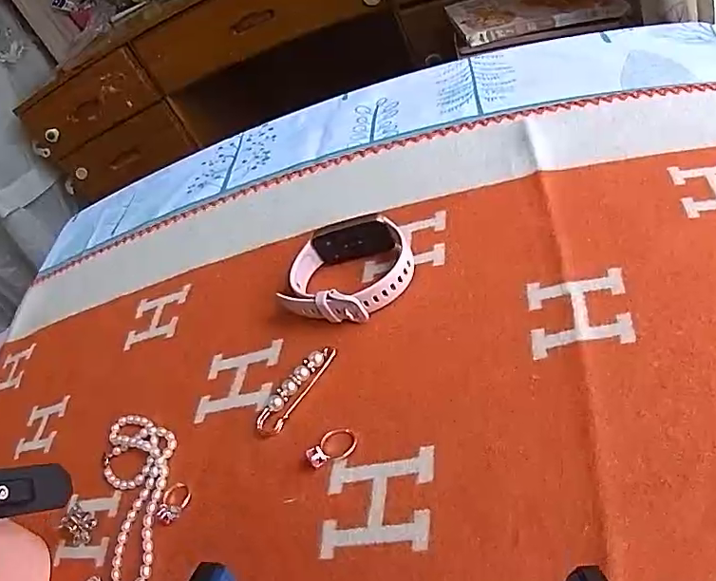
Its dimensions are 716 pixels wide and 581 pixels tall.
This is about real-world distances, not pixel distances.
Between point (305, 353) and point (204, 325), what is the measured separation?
87 mm

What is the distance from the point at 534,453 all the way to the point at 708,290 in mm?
112

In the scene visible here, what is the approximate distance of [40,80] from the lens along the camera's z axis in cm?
133.5

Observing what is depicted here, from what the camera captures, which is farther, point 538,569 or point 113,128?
point 113,128

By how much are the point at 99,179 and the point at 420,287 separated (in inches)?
48.69

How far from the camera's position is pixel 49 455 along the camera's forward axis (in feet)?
1.10

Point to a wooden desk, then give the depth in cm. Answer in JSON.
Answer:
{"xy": [275, 17], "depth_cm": 103.0}

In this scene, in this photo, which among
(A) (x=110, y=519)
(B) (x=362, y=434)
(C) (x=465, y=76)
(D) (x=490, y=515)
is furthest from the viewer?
(C) (x=465, y=76)

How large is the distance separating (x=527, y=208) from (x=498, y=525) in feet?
0.58

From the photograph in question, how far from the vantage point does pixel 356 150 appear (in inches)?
16.59

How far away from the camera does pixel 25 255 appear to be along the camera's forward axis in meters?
1.34

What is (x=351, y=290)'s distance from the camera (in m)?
0.31

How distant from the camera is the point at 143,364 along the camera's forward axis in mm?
351

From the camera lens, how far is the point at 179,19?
1035 mm

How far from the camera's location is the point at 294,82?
127.1cm

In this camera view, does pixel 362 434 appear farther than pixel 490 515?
Yes

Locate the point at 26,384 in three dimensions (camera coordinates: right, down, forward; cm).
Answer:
(-26.7, 6.1, 41.0)

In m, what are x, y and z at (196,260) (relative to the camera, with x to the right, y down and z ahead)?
(-0.114, -0.025, 0.405)
